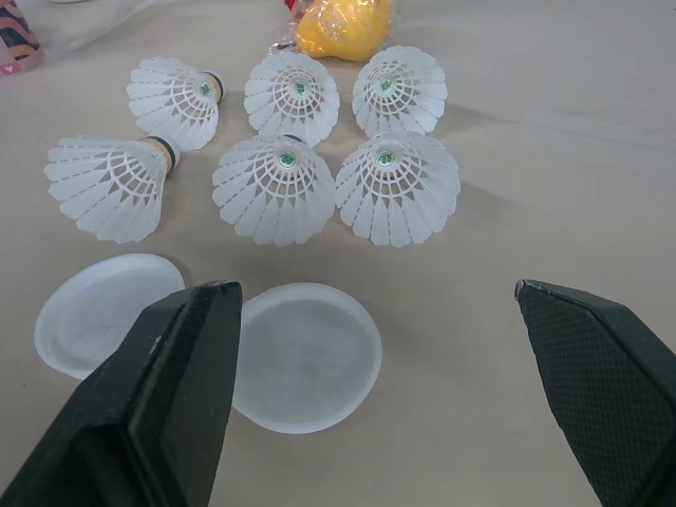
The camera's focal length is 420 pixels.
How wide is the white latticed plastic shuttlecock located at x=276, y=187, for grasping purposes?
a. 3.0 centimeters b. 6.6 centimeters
b
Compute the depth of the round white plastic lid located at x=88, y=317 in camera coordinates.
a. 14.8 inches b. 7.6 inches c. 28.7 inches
b
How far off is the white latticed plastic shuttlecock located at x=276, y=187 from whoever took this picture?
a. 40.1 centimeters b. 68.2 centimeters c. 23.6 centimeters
c
